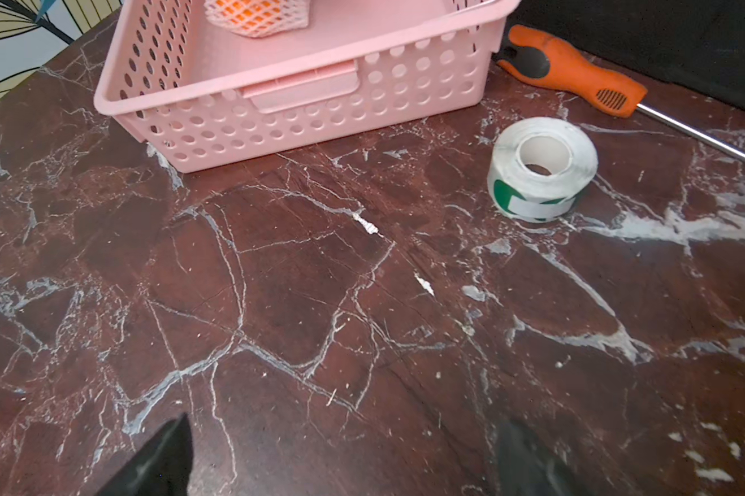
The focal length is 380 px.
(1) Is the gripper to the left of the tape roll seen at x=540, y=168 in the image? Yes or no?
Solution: yes
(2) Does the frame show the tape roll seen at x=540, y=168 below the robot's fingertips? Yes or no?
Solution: no
